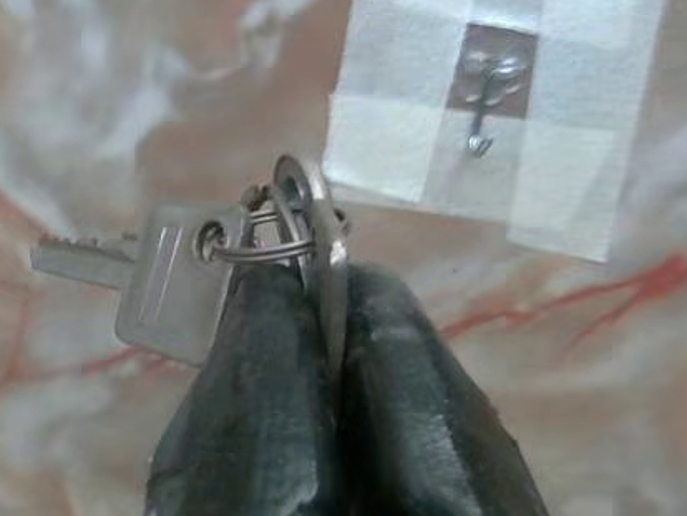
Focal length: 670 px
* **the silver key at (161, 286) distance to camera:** 0.114 m
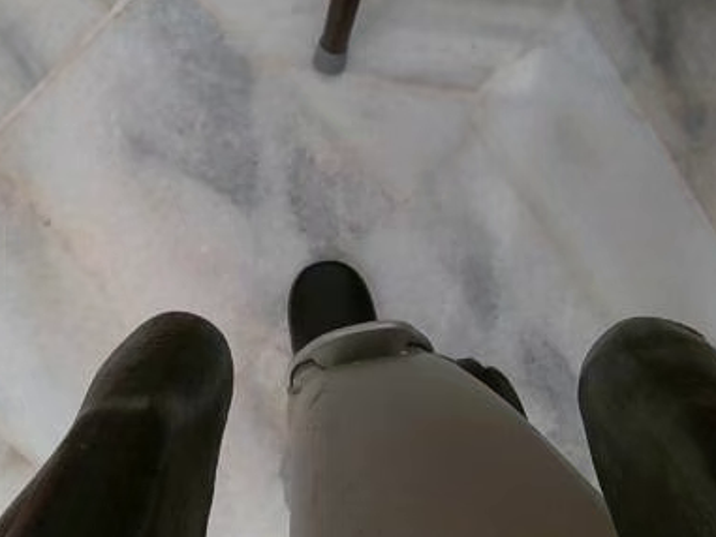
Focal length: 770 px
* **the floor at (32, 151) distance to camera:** 0.606 m
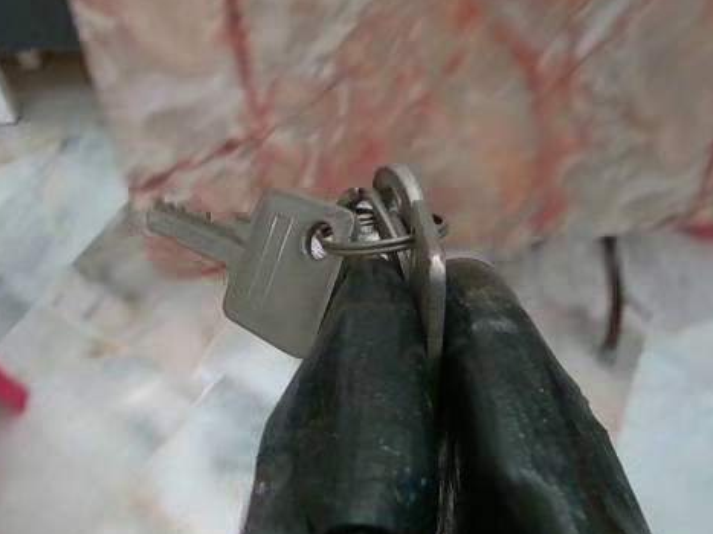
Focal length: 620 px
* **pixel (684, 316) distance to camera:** 1.010 m
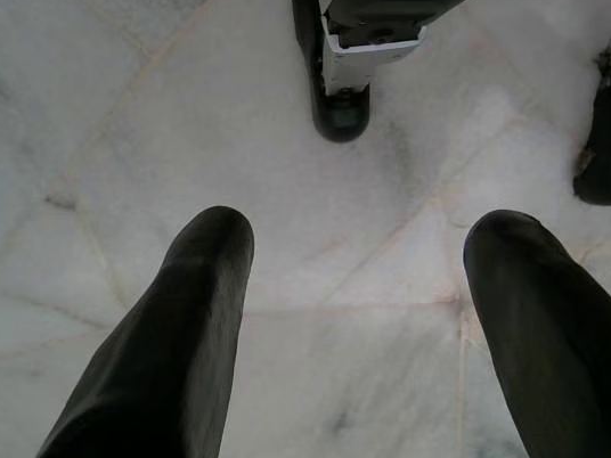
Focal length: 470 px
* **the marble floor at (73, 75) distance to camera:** 0.466 m
